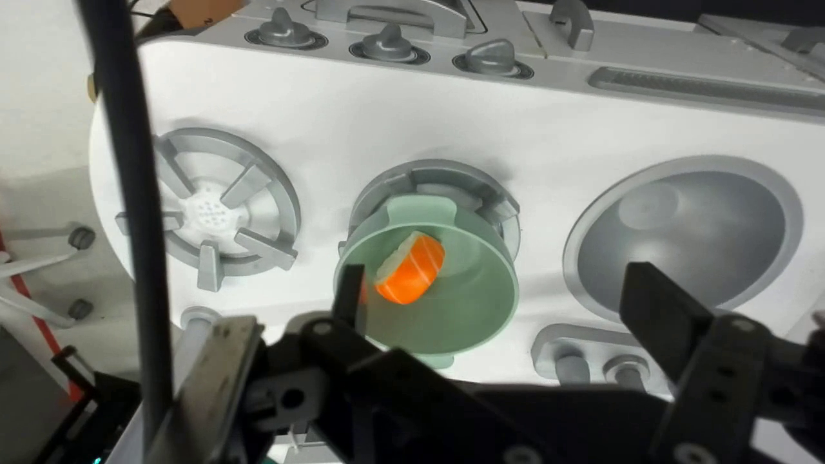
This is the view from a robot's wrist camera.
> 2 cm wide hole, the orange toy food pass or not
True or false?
False.
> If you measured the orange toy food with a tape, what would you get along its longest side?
About 5.3 cm.
